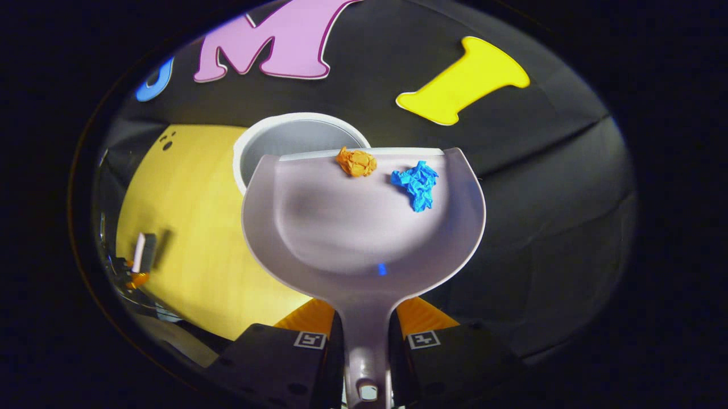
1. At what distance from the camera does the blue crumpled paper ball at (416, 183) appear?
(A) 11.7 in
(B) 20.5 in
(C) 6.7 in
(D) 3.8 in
C
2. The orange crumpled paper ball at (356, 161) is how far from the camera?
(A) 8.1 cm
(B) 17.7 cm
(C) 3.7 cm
B
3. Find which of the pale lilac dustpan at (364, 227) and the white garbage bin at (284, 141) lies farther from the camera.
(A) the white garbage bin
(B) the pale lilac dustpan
A
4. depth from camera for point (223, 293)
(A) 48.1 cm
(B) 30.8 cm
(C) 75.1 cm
B
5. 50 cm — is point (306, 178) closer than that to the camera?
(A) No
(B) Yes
B
